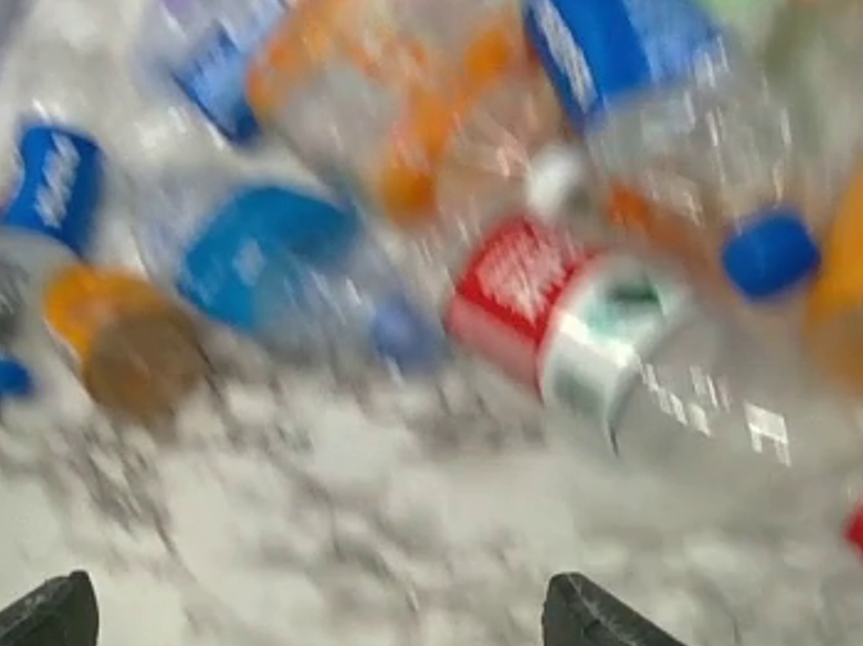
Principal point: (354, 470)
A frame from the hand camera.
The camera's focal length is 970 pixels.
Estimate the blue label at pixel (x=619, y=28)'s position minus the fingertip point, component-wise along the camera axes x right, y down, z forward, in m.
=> (0.107, -0.188, 0.220)
